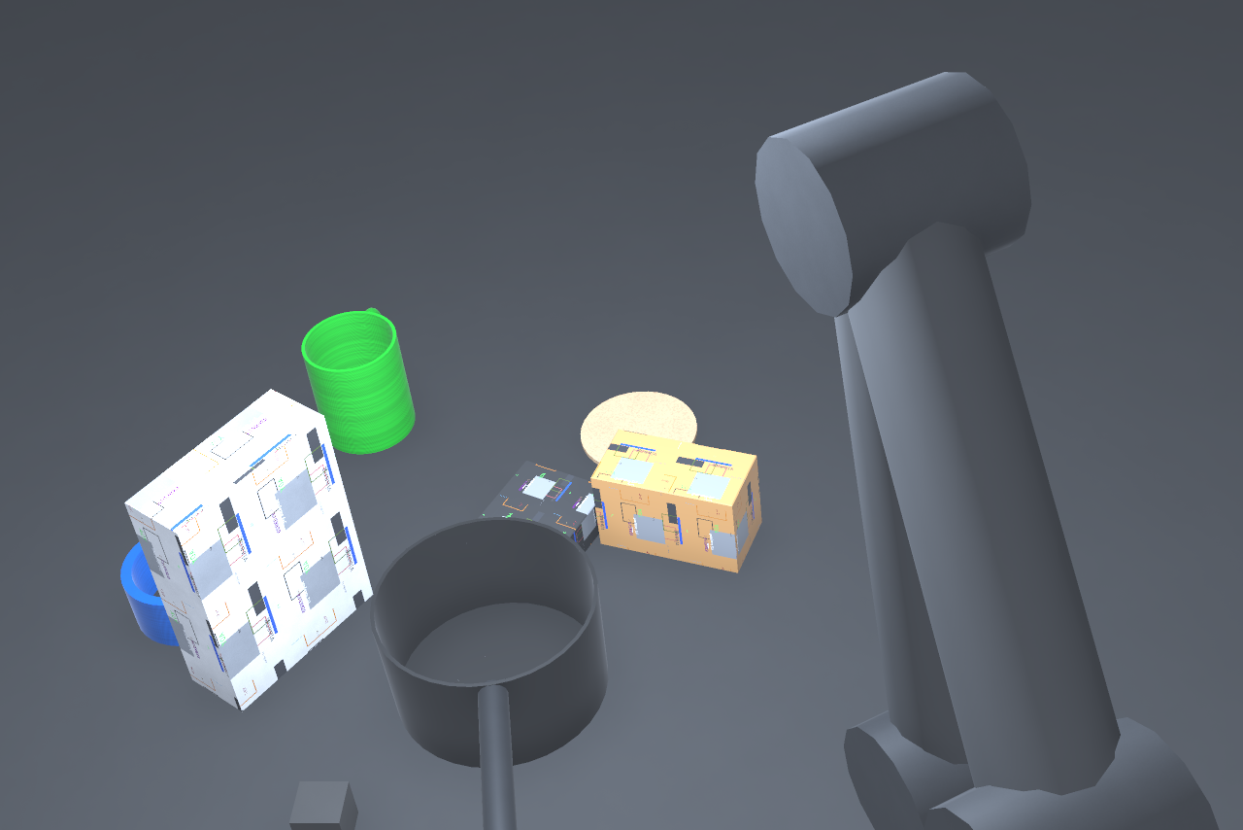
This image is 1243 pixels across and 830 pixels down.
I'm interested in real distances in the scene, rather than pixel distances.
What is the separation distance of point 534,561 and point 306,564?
176 mm

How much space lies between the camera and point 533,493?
1563 mm

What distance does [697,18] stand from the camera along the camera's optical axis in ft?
7.158

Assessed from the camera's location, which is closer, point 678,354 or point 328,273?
point 678,354

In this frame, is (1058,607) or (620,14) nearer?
(1058,607)

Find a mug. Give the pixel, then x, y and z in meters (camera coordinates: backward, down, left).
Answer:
(363,393), at (-1.628, -0.019, 0.222)

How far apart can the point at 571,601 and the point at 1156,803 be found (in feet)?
2.320

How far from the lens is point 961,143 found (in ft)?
2.902

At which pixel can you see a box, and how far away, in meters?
(252,547), 1.402 meters

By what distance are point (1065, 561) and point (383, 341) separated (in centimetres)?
92.4

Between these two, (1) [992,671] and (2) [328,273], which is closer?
(1) [992,671]

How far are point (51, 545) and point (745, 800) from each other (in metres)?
0.661

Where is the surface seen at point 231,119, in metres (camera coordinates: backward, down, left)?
(-2.122, -0.332, 0.438)

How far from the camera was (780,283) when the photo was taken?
179.5 cm

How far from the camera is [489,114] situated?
2074mm

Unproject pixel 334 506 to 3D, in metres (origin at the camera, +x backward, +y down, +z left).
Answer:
(-1.461, 0.071, 0.222)

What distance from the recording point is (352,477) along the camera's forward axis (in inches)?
65.00

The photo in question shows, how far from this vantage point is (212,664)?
144.2 cm

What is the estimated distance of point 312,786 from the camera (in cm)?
135.4
